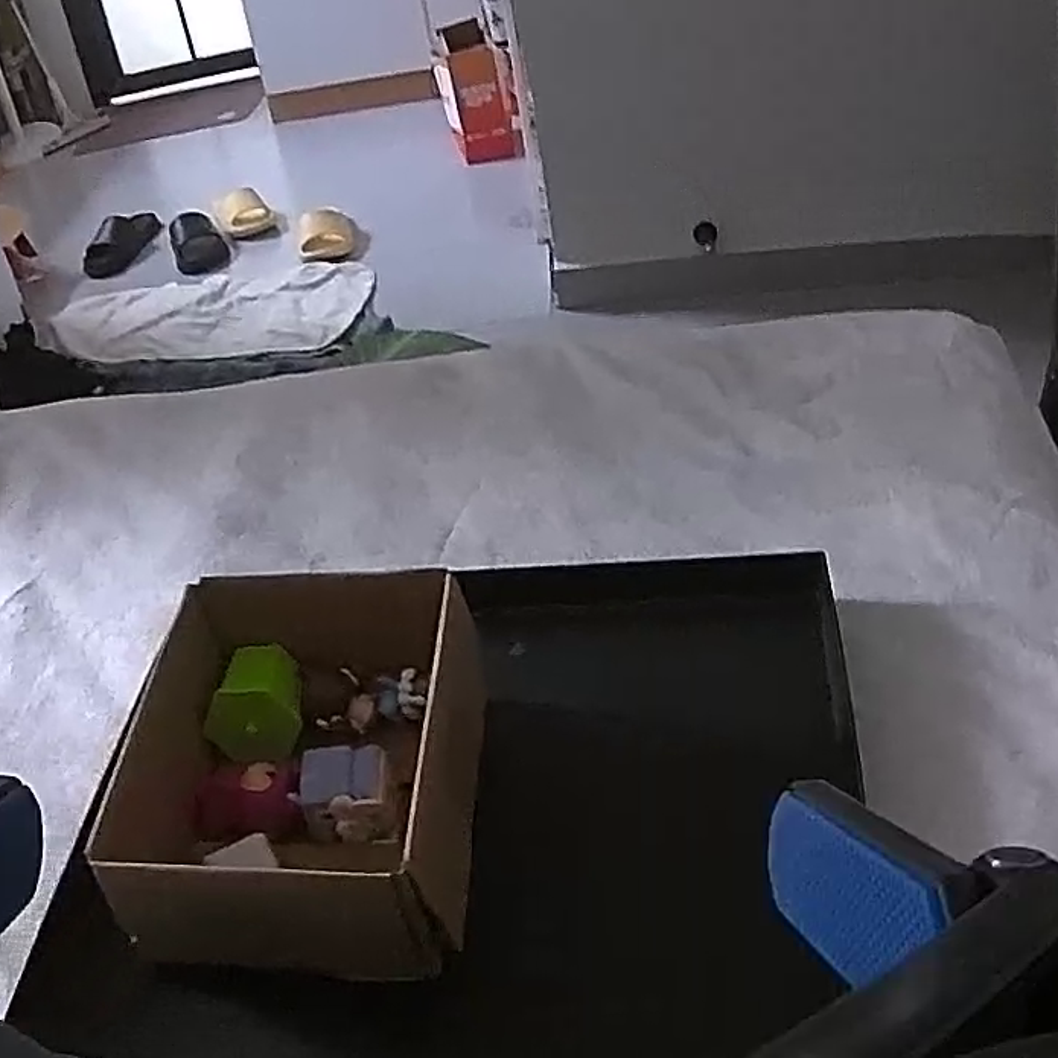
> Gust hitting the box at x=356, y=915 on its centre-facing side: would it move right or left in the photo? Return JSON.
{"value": "left"}
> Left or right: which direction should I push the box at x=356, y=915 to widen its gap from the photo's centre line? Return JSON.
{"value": "left"}
